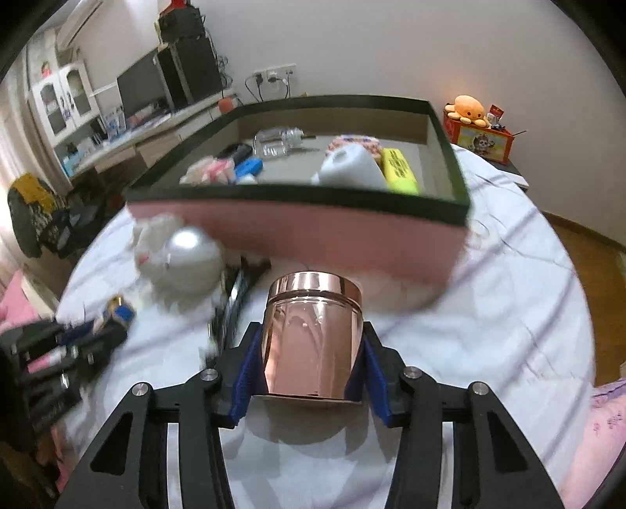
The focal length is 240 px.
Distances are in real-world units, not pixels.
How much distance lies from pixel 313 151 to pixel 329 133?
5.6 centimetres

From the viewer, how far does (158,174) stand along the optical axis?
0.680 ft

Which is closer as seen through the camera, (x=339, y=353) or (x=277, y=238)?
(x=339, y=353)

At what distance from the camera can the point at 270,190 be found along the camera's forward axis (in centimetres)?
11.9

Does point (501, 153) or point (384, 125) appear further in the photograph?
point (501, 153)

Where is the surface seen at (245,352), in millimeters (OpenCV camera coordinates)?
(-24, 32, 86)

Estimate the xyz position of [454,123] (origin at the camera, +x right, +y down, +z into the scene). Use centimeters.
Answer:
(60.6, -59.9, 73.0)

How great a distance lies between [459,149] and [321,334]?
296 millimetres

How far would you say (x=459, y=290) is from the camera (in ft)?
0.403

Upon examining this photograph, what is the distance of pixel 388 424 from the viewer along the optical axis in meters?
0.062

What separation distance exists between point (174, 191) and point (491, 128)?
122.3cm

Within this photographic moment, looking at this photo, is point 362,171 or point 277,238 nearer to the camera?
point 362,171

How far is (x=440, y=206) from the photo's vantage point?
9.4cm

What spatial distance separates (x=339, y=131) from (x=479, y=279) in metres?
0.249

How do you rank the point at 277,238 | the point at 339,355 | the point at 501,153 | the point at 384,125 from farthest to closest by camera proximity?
the point at 501,153
the point at 384,125
the point at 277,238
the point at 339,355

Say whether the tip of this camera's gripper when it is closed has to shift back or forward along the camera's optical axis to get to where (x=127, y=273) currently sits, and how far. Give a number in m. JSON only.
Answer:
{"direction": "forward", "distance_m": 0.048}

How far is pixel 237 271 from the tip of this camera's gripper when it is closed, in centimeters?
6.0

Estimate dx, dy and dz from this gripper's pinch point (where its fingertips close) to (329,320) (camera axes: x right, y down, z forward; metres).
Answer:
(0.007, -0.017, -0.043)

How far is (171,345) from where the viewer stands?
0.129 m

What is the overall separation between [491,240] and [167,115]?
1.285 metres

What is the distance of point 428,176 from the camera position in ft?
0.628

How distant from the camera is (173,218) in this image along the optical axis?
0.148 metres

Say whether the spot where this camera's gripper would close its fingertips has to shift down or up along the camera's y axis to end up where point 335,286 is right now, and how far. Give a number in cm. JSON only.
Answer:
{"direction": "up", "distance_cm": 2.9}

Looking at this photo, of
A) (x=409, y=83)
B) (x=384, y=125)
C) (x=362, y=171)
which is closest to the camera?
(x=362, y=171)

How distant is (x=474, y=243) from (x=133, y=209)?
0.289 meters

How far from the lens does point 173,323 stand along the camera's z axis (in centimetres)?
13.9

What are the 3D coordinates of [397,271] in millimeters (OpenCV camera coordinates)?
(51, 2, 132)
